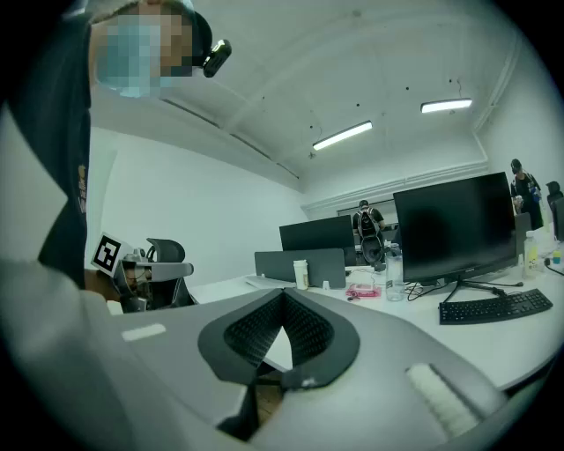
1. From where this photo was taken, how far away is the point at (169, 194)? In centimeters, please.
The depth is 138.5 centimeters.
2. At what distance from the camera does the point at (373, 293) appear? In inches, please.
Depth: 21.1 inches.
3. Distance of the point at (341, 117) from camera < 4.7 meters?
Yes
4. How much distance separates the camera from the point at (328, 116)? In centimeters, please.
The camera is 213.6 centimeters from the point at (328, 116).
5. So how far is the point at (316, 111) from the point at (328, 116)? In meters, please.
Estimated: 0.272 meters.
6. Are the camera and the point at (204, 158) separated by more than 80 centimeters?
Yes
